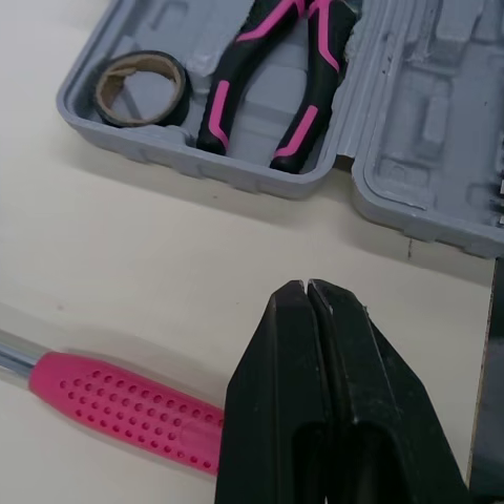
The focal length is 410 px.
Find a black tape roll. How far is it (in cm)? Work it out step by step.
Pixel: (156, 62)
Edges: (95, 88), (190, 88)
Span in the image = 190 - 95 = 95 px
Real span ≈ 4.1 cm
Distance from the camera = focal length * real span / span in the image = 410 * 4.1 / 95 = 17.7 cm
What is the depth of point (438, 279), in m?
0.17
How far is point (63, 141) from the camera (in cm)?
18.2
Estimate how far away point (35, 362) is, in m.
0.15
